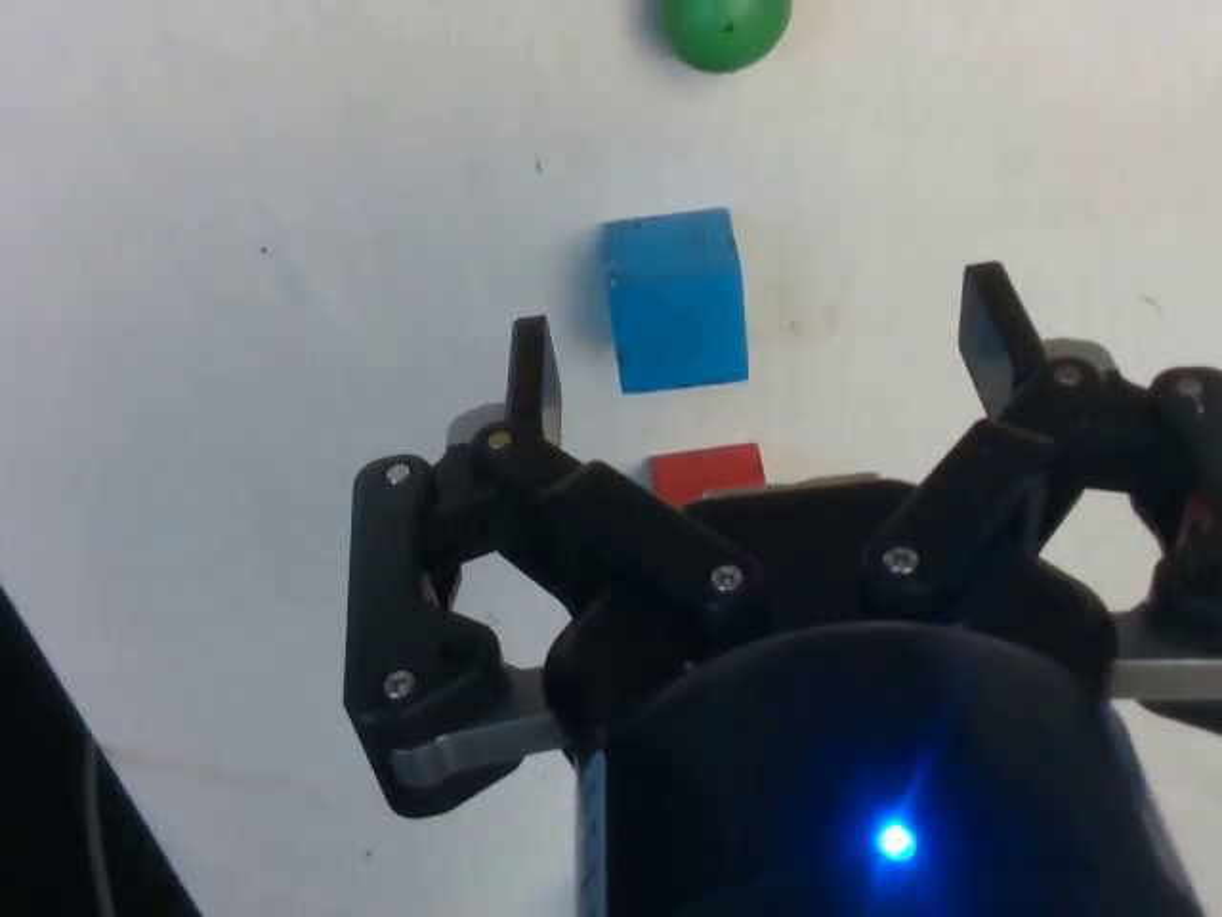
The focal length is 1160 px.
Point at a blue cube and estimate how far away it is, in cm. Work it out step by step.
Pixel: (673, 298)
Endpoints: (664, 216), (685, 387)
Size in the image = √((685 - 664)² + (387 - 216)²) = 172 px
True size ≈ 6.6 cm
Depth = focal length × true size / size in the image = 1160 × 6.6 / 172 = 44.5 cm
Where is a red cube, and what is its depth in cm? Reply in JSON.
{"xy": [707, 474], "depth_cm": 50.9}
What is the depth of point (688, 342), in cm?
42.5
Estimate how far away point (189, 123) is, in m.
0.422
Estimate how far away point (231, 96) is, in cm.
41.6
